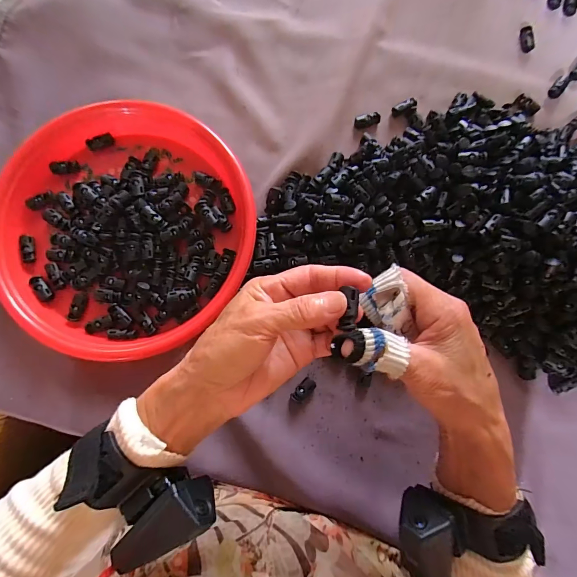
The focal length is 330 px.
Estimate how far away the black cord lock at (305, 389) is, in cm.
33.2
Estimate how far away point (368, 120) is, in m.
0.361
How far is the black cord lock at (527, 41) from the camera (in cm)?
38.5
